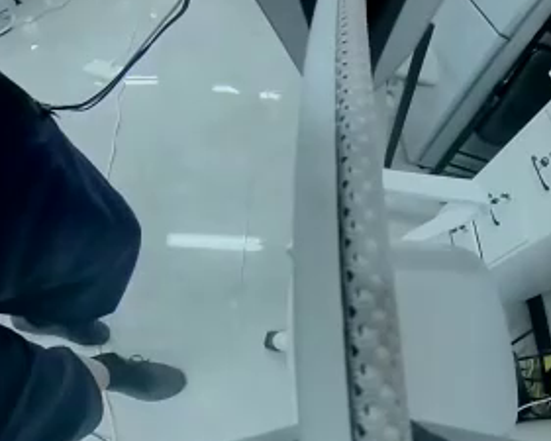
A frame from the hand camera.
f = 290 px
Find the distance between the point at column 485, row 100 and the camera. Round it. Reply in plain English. The distance between the lens and the point at column 485, row 100 is 84 cm.
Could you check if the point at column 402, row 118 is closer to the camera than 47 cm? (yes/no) No.
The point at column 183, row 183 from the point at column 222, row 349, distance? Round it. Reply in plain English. The 3D distance between the point at column 183, row 183 and the point at column 222, row 349 comes to 57 cm.
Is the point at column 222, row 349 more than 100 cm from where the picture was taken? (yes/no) No.
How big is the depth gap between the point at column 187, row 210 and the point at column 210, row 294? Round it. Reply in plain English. Depth-wise, the point at column 187, row 210 exceeds the point at column 210, row 294 by 14 cm.
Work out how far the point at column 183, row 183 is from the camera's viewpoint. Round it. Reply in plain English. The distance between the lens and the point at column 183, row 183 is 107 cm.
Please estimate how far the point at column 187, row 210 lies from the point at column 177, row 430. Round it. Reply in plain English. A straight line from the point at column 187, row 210 to the point at column 177, row 430 would be 65 cm long.
